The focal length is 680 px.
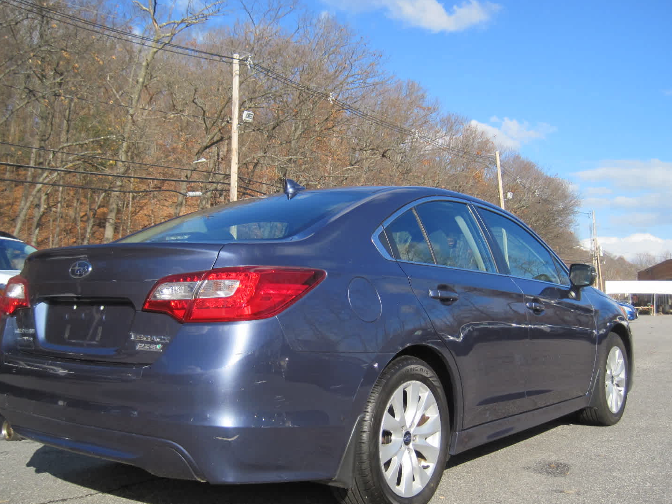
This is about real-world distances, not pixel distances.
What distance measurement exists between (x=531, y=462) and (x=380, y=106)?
3893 cm

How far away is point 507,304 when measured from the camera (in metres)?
3.97

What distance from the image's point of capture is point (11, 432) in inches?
124

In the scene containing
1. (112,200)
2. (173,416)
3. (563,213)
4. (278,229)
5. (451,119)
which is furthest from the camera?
(563,213)

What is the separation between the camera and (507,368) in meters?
3.85

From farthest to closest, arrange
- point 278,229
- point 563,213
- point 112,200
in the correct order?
1. point 563,213
2. point 112,200
3. point 278,229

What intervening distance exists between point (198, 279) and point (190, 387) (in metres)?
0.42

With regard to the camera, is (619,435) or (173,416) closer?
(173,416)

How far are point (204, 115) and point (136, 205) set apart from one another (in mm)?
9228

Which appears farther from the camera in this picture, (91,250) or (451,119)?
(451,119)

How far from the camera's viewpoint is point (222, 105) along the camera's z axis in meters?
34.3

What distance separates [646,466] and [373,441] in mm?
2238

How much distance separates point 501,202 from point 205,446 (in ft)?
132

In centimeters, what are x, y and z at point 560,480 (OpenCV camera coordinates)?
(127, 130, 386)

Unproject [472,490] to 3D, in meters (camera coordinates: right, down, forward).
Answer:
(0.73, 1.27, 3.61)

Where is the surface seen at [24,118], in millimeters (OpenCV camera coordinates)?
(-13718, -5877, 29857)

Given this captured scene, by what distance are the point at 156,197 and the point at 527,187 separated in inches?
1375

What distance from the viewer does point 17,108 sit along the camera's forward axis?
2816 cm

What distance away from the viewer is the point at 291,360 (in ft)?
8.66

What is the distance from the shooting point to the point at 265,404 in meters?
2.59

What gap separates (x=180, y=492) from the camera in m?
3.47

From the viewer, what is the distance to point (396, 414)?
10.1 ft

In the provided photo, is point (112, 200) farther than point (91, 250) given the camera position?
Yes
